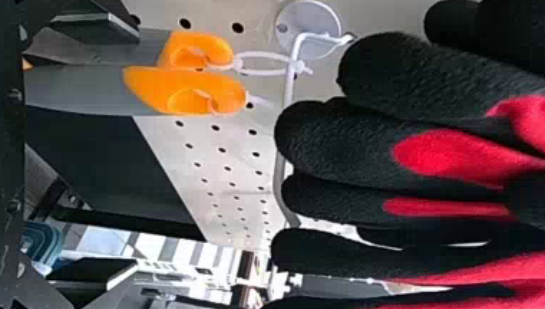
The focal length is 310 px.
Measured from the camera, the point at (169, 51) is 0.14 metres away.
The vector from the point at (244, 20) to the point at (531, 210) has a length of 0.15 metres.
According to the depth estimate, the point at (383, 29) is 0.15 metres from the camera.
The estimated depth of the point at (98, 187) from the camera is 0.52 metres.
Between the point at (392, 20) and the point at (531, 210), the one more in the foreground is the point at (531, 210).
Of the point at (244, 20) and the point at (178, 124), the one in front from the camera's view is the point at (244, 20).
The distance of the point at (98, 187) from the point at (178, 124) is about 0.35 metres.
